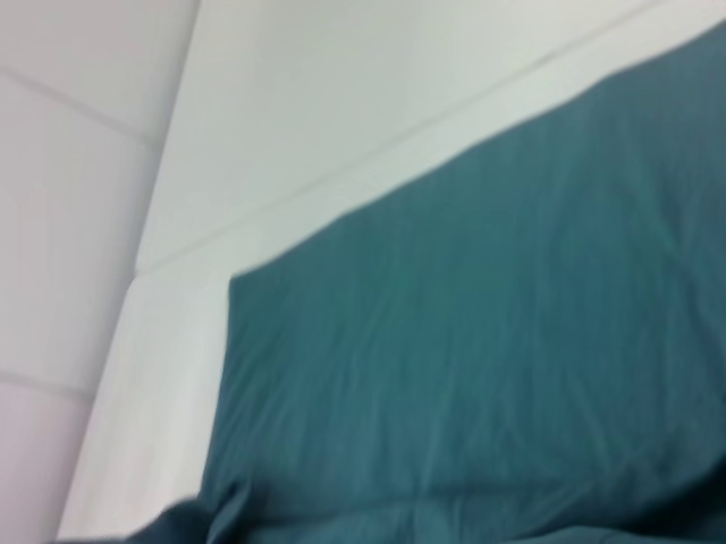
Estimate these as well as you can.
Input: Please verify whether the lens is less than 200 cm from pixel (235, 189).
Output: yes
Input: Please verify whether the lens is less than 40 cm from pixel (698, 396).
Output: yes
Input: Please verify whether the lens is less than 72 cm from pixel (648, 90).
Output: yes
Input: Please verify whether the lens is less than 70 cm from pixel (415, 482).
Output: yes
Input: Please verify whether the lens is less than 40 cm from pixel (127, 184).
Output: no
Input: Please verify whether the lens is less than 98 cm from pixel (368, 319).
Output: yes
